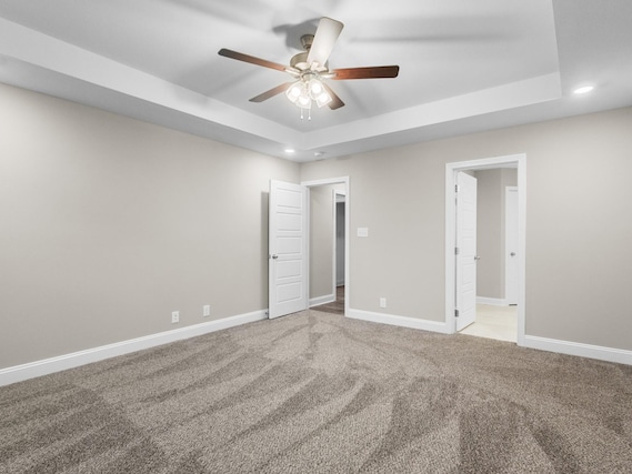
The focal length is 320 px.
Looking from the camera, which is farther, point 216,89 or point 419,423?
point 216,89

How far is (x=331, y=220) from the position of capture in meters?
6.35

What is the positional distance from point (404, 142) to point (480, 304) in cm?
351

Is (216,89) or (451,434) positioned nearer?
(451,434)

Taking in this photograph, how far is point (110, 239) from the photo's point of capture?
11.3 ft

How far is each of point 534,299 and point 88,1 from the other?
15.5 ft

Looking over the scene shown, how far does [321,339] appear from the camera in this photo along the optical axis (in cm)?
393

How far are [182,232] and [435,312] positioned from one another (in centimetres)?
338

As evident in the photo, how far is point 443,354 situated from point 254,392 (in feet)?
6.51

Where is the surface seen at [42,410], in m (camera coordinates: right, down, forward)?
(-1.96, 1.25, 2.43)

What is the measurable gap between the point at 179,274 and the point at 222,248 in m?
0.68

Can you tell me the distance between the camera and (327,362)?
126 inches

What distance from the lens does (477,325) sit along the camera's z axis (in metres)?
4.48

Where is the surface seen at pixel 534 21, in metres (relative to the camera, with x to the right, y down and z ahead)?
(1.56, -1.53, 2.23)

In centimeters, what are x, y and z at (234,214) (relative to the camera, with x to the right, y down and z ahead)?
(-114, -31, 464)

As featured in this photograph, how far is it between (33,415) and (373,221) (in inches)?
158

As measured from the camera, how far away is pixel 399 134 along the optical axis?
4.03 meters

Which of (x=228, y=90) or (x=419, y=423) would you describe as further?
(x=228, y=90)

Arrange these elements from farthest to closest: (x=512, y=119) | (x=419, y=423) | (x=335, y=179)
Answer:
(x=335, y=179)
(x=512, y=119)
(x=419, y=423)

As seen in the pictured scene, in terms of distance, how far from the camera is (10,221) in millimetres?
2894

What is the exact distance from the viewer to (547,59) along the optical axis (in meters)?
2.71

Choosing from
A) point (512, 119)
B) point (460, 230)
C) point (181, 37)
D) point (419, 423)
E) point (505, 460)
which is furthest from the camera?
point (460, 230)

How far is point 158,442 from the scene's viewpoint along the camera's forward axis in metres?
2.00
